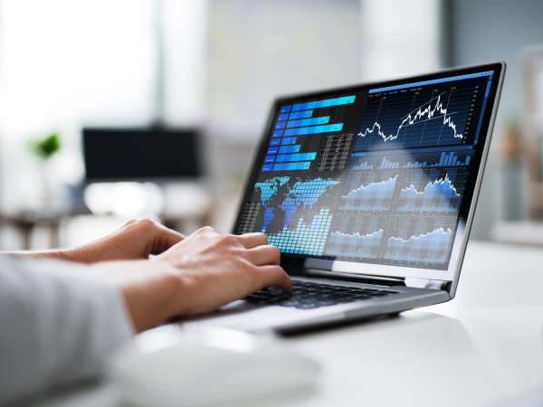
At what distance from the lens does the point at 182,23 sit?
16.1ft

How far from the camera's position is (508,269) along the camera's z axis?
3.48 ft

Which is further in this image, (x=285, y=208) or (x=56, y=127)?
(x=56, y=127)

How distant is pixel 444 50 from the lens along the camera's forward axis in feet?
20.9

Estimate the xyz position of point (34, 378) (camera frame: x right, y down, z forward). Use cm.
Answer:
(-14, 11, 37)

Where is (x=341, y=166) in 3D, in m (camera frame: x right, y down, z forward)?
(0.10, -0.05, 0.84)

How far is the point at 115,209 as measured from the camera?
4271 millimetres

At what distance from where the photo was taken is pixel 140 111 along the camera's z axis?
15.8 ft

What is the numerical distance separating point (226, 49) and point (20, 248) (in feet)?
7.67

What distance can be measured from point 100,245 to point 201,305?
0.92ft

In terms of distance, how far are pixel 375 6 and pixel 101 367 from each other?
601 centimetres

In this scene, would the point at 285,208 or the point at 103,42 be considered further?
the point at 103,42

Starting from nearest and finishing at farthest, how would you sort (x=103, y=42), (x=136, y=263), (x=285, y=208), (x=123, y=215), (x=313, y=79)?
(x=136, y=263) → (x=285, y=208) → (x=123, y=215) → (x=103, y=42) → (x=313, y=79)

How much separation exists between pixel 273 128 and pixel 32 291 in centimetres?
65

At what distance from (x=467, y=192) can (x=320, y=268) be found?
0.23 m

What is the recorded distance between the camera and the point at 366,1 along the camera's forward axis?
19.3ft

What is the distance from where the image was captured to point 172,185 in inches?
198

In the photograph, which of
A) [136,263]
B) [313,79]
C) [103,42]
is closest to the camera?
[136,263]

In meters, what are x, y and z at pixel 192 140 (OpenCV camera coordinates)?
(-0.53, -0.42, 4.03)

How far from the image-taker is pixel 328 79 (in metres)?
5.70

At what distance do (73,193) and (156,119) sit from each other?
1.32 m

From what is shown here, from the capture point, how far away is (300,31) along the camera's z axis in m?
5.49
